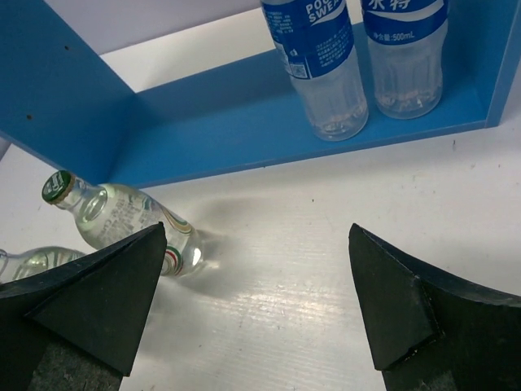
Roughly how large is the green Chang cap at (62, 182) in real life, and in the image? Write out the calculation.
Real size ~ 2.8 cm
Edge pixels: (44, 200), (72, 173)
Apparent size = sqrt((72 - 44)**2 + (200 - 173)**2) = 39 px
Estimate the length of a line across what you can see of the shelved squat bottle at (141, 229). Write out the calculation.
Real size ~ 16.7 cm
Edge pixels: (42, 190), (202, 253)
Apparent size = sqrt((202 - 42)**2 + (253 - 190)**2) = 172 px
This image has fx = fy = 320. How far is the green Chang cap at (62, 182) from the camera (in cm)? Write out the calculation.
Depth = focal length * real size / apparent size = 320 * 2.8 / 39 = 23.0 cm
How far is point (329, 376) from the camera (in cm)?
25.9
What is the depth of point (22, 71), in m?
0.382
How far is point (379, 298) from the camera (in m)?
0.106
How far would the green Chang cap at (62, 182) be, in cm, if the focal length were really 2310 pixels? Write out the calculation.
Depth = focal length * real size / apparent size = 2310 * 2.8 / 39 = 165.8 cm
